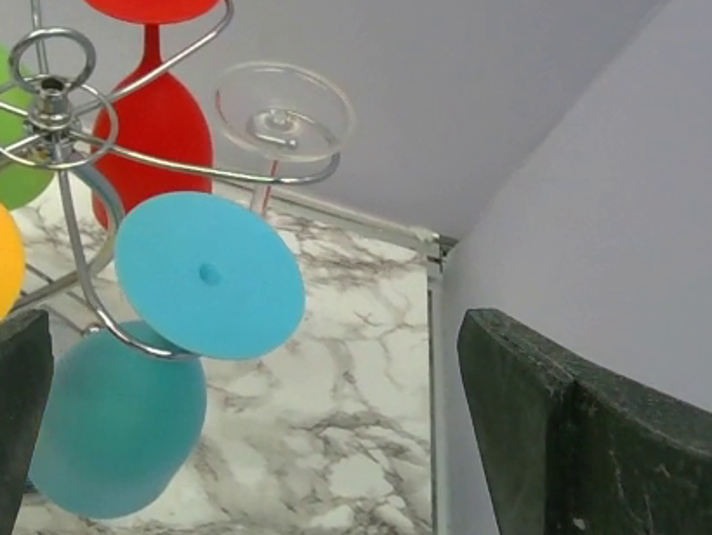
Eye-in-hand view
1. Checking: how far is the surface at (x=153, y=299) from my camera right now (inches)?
About 9.0in.
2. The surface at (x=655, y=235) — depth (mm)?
About 516mm.
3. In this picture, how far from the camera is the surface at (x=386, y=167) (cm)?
About 74.1cm.
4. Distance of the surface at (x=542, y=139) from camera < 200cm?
Yep.
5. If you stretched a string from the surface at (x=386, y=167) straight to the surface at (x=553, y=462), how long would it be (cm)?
About 65.1cm.
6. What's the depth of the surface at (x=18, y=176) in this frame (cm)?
About 39.0cm.
